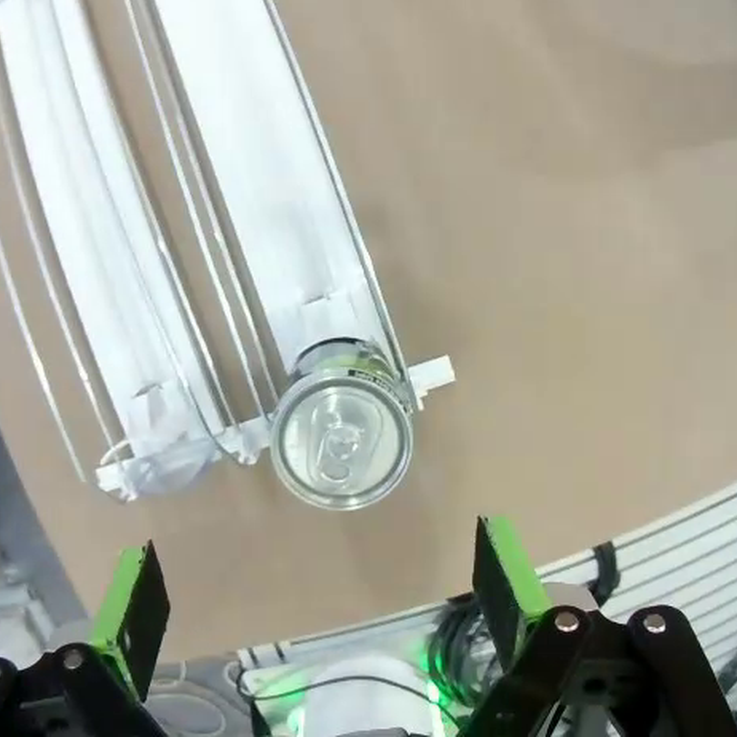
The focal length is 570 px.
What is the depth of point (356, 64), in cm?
31.8
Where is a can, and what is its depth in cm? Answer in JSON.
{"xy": [343, 421], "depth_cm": 21.4}
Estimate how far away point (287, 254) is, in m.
0.34
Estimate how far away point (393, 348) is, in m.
0.35
